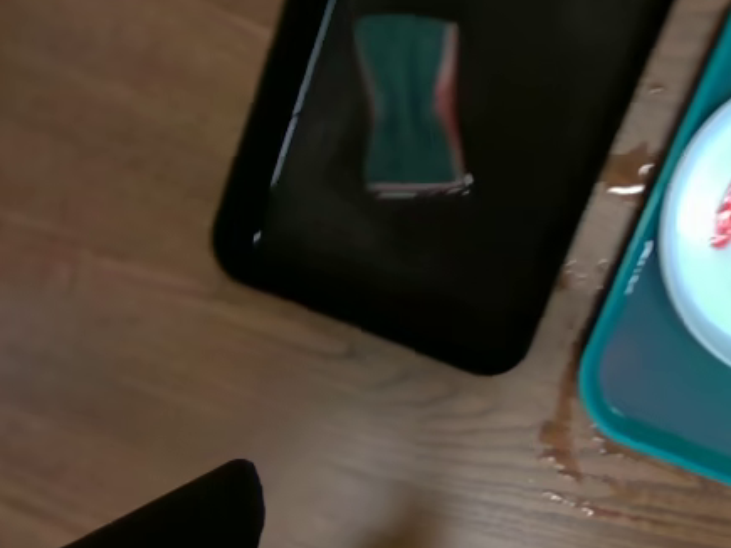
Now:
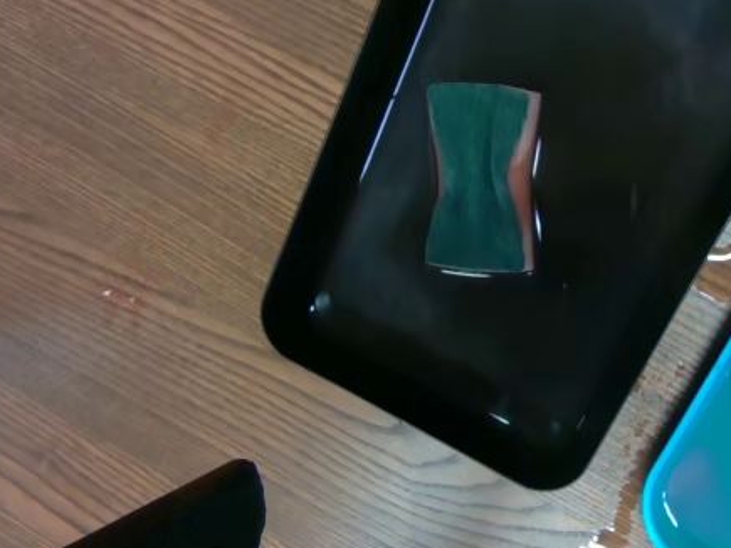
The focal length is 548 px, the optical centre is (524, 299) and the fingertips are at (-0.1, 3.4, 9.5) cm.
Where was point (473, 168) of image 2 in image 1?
[402, 95]
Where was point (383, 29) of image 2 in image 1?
out of view
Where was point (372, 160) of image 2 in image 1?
[304, 98]
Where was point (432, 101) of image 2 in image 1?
[360, 34]
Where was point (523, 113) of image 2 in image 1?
[443, 41]
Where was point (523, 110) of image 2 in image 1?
[443, 38]
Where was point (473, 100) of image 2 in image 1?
[397, 30]
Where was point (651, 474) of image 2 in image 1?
[583, 359]
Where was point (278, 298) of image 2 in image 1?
[225, 230]
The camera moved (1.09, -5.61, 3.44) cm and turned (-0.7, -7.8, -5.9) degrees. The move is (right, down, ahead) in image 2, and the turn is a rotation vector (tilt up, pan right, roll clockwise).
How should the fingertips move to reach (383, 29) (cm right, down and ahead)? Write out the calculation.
In image 1: out of view, so can't triangulate
Depth by eye ≈ 25.9 cm
Right of the camera = (x − centre x) × depth / focal length = (383 − 524) × 25.9 / 548 = -6.7 cm
Down from the camera = (y − centre y) × depth / focal length = (29 − 299) × 25.9 / 548 = -12.8 cm
Offset = (right, down, depth) − fingertips = (-6.7, -12.8, 25.9) − (-0.1, 3.4, 9.5) = (-6.6, -16.2, 16.4) cm
Between the fingers? no
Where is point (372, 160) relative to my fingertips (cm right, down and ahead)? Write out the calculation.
In image 1: (304, 98)
Lens distortion: small
With the camera's turn undone = (304, 98) rotated by (0.7, 7.8, 5.9) degrees = (407, 82)
Disparity in y = 82 − 160 = -78 px
Pixels from centre = 82 − 299 = -217 px
Depth = (focal length × move down − pixels from centre × move ahead) / disparity = (548 × (-5.61) − (-217) × 3.44) / (-78) = (-3074.28 − (-746.48)) / (-78) = -2327.8 / (-78) = 29.8 cm
Right of the camera = (x − centre x) × depth / focal length = (372 − 524) × 29.8 / 548 = -8.3 cm
Down from the camera = (y − centre y) × depth / focal length = (160 − 299) × 29.8 / 548 = -7.6 cm
Offset = (right, down, depth) − fingertips = (-8.3, -7.6, 29.8) − (-0.1, 3.4, 9.5) = (-8.2, -11.0, 20.3) cm
Between the fingers? no
